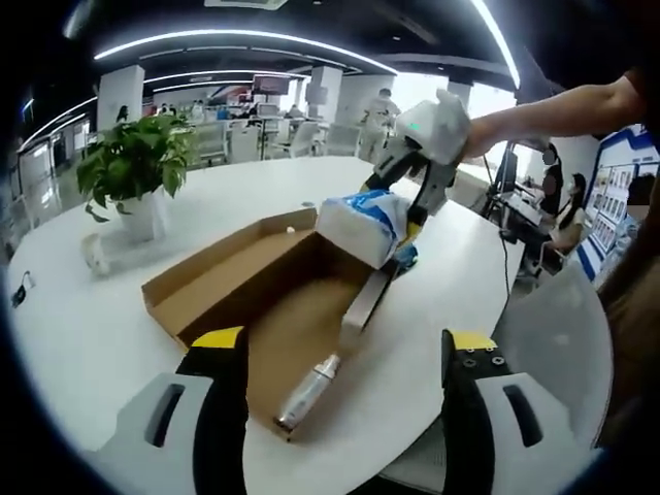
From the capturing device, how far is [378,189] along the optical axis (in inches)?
11.58

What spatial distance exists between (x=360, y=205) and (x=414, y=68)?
629.5cm

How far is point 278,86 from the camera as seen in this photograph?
8.876 feet

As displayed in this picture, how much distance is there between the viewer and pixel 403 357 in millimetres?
283

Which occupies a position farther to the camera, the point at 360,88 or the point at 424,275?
the point at 360,88

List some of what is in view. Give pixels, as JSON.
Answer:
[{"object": "large round white desk", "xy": [124, 340]}, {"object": "potted plant", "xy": [132, 165]}]

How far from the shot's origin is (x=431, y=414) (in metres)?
0.204

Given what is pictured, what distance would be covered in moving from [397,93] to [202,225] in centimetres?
623.1

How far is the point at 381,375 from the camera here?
255 millimetres

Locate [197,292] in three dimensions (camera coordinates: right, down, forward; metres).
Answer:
(-0.204, 0.075, 0.260)

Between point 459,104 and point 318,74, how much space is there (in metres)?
7.076

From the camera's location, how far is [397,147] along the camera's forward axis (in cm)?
26.5

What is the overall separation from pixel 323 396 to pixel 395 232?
21.7 cm

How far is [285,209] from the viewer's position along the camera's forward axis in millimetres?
618

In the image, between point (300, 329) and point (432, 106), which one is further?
point (300, 329)

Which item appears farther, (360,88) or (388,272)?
(360,88)

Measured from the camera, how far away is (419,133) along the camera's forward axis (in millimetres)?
194

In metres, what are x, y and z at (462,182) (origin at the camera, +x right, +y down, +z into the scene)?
(1.427, -0.672, 2.192)
